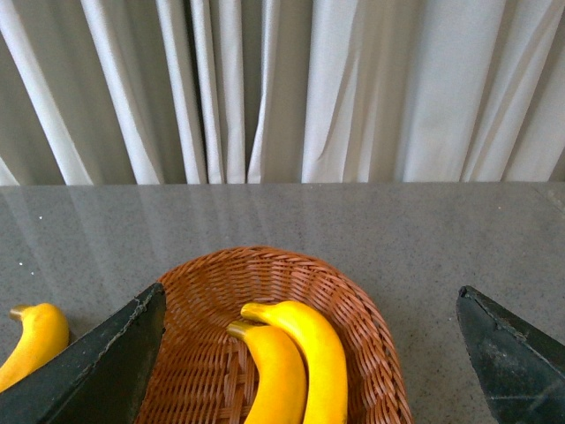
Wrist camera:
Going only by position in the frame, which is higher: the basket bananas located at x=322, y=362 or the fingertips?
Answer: The fingertips
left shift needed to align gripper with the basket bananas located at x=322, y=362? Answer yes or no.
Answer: No
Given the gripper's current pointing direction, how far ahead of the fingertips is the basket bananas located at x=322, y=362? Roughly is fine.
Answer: 11 cm
